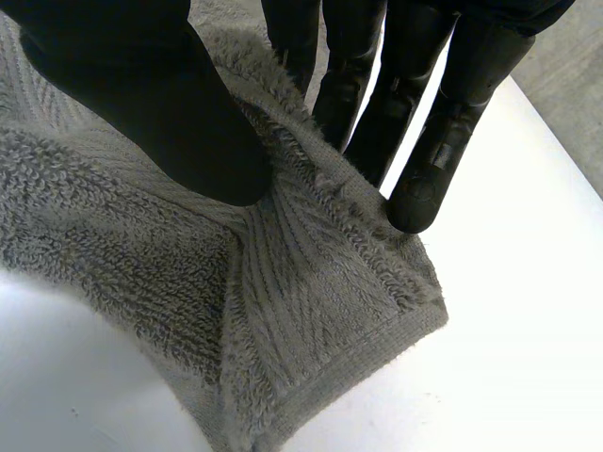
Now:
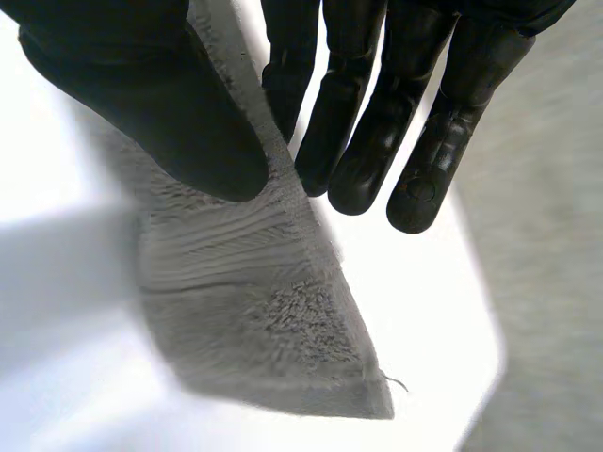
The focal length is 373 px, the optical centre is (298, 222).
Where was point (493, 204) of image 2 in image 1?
out of view
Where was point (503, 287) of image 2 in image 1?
out of view
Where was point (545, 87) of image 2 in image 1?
out of view
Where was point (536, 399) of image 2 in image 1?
out of view
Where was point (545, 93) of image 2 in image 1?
out of view
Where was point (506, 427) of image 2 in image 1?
out of view
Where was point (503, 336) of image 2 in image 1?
out of view
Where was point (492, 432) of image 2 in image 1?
out of view
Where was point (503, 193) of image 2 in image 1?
out of view
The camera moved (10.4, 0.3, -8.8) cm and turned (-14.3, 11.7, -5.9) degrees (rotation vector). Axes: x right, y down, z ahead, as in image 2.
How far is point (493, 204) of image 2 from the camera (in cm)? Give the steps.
Same point in image 1: out of view, so can't triangulate
Depth by eye: about 66.7 cm
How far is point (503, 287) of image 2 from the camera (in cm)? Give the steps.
Same point in image 1: out of view, so can't triangulate
Depth by eye: about 68.2 cm
